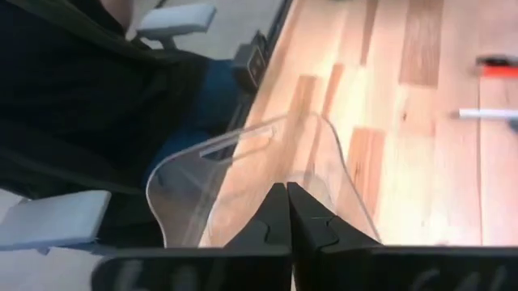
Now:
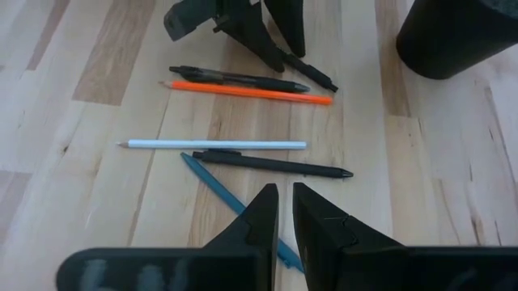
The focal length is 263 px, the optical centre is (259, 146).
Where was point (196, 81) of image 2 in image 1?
[502, 69]
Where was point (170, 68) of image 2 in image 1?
[476, 59]
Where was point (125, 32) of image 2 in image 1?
[424, 36]
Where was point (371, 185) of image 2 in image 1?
out of view
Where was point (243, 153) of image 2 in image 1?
out of view
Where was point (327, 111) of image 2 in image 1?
out of view
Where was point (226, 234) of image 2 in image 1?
on the gripper
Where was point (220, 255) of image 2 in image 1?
on the gripper
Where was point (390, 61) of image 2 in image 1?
out of view
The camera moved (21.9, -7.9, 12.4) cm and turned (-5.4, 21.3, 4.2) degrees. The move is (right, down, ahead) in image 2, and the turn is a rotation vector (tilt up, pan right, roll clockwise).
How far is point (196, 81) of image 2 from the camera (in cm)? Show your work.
Same point in image 1: (502, 69)
Lens distortion: small
Corrected for the turn = (502, 69) rotated by (5.4, -21.3, -4.2) degrees = (361, 49)
Shift in x = 361 - 196 = 165 px
Pixels from centre = 361 - 259 = 102 px
Depth = (focal length * move right - pixels from centre * move ahead) / shift = (263 * 21.9 - 102 * 12.4) / 165 = (5759.7 - 1264.8) / 165 = 4494.9 / 165 = 27.2 cm
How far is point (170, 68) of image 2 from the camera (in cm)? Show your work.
Same point in image 1: (476, 59)
Lens distortion: small
Corrected for the turn = (476, 59) rotated by (5.4, -21.3, -4.2) degrees = (344, 40)
Shift in x = 344 - 170 = 174 px
Pixels from centre = 344 - 259 = 85 px
Depth = (focal length * move right - pixels from centre * move ahead) / shift = (263 * 21.9 - 85 * 12.4) / 174 = (5759.7 - 1054) / 174 = 4705.7 / 174 = 27.0 cm
